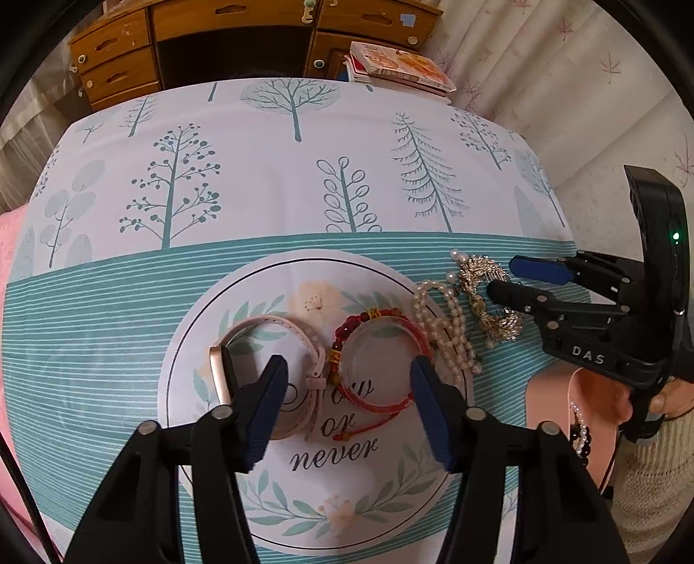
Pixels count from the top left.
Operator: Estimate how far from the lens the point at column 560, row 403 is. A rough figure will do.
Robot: about 14cm
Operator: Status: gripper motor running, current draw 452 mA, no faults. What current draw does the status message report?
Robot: 452 mA
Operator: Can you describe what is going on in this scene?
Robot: Two black grippers are working over a table covered with a patterned cloth, with jewellery laid on and beside a round printed design. One gripper reaches in from the bottom of the view, while a person's hand holds another at the right. A wooden desk and a pale curtain are in the background.
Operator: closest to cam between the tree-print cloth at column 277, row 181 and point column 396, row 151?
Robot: the tree-print cloth at column 277, row 181
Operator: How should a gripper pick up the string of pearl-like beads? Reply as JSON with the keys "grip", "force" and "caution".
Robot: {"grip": "close the jaws around a few strands together", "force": "light", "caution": "lift slowly so the strands do not snag or snap"}
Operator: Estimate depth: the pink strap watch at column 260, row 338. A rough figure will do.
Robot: about 14cm
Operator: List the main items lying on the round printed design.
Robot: A pink-strapped watch, red bracelets and pearl-like beads
